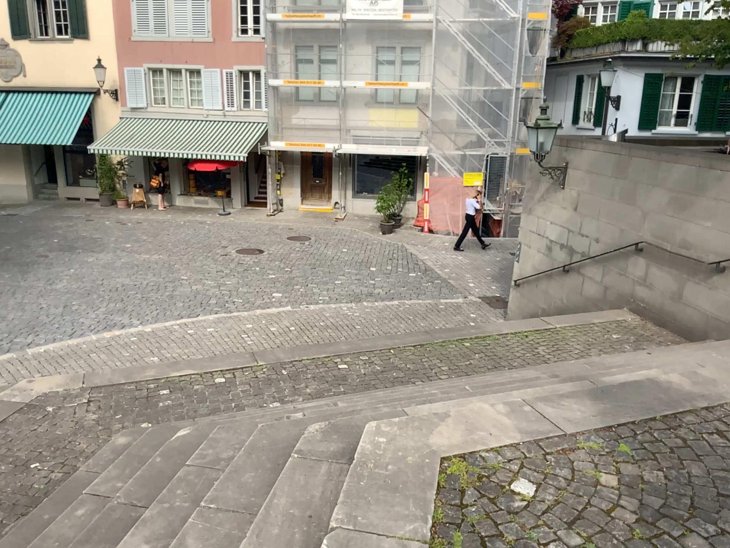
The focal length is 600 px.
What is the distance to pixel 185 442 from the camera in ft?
11.5

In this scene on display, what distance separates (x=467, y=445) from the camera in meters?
2.58

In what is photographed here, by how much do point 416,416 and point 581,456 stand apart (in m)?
0.73

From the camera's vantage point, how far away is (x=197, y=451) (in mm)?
3309

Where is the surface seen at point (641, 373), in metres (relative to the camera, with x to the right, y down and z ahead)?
(1.59, 0.56, 3.38)

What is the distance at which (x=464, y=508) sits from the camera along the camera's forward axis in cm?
219

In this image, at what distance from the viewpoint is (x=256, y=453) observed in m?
2.99

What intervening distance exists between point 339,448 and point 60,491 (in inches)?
80.9

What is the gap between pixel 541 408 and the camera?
2.90 m

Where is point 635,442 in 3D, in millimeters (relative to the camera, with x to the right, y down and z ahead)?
(1223, 742, 2654)

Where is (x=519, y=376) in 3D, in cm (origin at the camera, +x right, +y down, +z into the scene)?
(94, 60, 354)

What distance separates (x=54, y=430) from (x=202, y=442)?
2159 millimetres

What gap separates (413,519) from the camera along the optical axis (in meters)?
2.09

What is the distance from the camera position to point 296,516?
231cm

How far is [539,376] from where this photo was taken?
3436 mm
